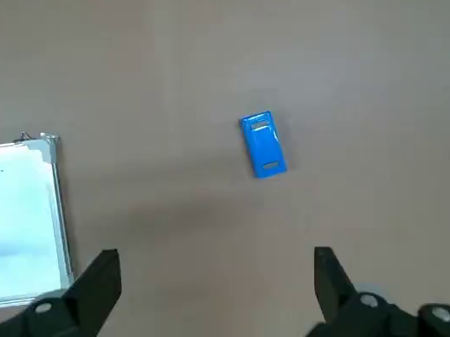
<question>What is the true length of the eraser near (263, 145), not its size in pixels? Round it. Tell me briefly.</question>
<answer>The longest visible dimension of the eraser near (263, 145) is 11 cm.</answer>
